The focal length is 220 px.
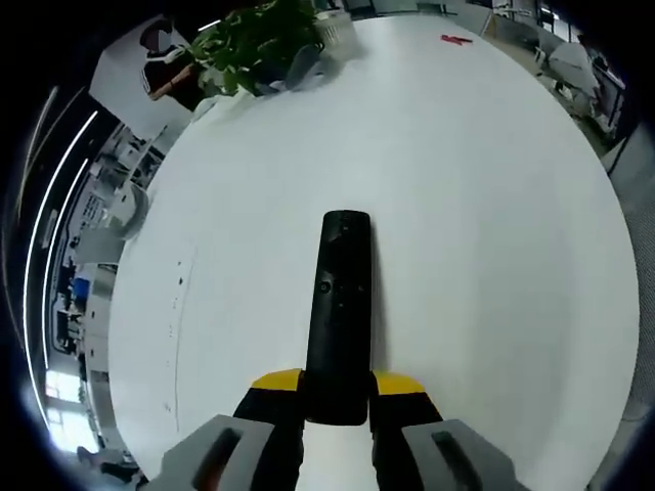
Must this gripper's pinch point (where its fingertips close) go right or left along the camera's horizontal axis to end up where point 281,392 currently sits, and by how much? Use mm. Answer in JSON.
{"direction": "left", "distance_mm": 22}

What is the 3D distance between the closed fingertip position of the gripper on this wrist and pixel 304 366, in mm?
54

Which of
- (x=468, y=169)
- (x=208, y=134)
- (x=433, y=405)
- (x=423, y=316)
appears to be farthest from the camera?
(x=208, y=134)

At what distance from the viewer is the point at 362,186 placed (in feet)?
0.635

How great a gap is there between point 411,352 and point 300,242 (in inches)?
5.23

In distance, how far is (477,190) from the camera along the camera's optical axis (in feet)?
0.508

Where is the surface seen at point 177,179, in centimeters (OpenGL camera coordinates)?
(-38.9, 20.0, -38.6)

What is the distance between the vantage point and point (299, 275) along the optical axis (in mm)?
186

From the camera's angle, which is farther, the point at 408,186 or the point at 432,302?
the point at 408,186

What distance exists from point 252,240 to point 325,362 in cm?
15.9

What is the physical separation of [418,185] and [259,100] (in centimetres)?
44.4

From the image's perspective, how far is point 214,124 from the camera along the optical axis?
43.3cm

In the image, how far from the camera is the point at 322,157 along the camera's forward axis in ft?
0.738

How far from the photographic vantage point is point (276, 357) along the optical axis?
0.169 m

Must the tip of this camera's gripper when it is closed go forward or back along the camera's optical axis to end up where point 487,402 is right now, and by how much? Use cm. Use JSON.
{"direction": "back", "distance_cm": 2.1}

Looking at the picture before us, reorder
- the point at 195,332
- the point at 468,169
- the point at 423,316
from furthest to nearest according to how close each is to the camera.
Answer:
the point at 195,332 → the point at 468,169 → the point at 423,316

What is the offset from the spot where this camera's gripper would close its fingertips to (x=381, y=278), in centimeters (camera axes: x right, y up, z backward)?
(3.5, 3.8, -3.7)

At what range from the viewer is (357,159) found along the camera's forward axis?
207 mm

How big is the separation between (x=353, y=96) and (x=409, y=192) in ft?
0.684

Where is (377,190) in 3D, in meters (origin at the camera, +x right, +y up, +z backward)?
(0.035, 0.065, -0.187)

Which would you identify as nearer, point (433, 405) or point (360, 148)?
point (433, 405)

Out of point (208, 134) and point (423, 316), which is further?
point (208, 134)

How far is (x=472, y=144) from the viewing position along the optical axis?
0.555ft

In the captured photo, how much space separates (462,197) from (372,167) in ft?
0.300

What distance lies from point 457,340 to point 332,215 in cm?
12.9

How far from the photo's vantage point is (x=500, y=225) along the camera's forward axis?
0.140m

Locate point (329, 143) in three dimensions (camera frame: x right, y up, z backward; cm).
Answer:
(-1.1, 14.1, -23.0)
